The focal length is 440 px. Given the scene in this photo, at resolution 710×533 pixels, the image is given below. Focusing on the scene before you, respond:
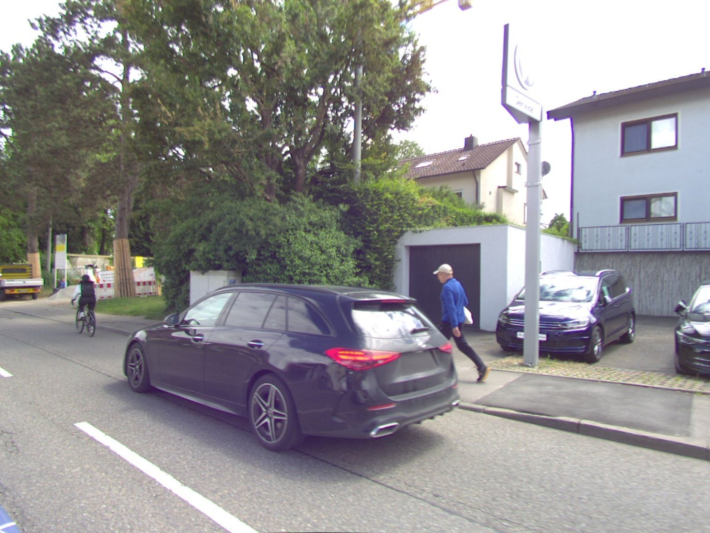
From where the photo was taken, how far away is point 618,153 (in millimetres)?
18151

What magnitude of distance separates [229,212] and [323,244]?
8.61 ft

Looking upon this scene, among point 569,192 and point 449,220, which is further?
point 569,192

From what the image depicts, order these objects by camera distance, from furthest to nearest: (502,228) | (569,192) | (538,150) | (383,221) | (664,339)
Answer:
(569,192) → (383,221) → (502,228) → (664,339) → (538,150)

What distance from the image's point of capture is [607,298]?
9127 millimetres

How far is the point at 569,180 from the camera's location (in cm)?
1925

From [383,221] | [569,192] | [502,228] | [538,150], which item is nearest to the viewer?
[538,150]

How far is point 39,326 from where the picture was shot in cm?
1271

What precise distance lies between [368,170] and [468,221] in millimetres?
3627

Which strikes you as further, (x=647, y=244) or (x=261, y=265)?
(x=647, y=244)

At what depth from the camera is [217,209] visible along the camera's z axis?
1207 centimetres

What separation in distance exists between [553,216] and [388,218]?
162ft

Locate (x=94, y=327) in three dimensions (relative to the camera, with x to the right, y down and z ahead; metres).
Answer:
(-6.99, 1.57, 11.38)

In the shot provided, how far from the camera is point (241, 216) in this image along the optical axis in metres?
11.2

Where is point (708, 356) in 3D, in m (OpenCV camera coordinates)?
(5.04, 1.25, 6.73)

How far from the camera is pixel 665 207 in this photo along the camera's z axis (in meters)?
17.5

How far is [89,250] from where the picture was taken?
4758 centimetres

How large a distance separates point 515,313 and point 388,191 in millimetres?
6780

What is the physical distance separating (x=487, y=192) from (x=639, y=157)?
31.8 feet

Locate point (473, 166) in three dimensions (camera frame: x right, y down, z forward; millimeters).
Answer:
(6790, -5598, 26153)

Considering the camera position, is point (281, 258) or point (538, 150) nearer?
point (538, 150)

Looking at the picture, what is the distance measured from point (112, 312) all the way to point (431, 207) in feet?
42.8

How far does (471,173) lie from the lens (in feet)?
87.4
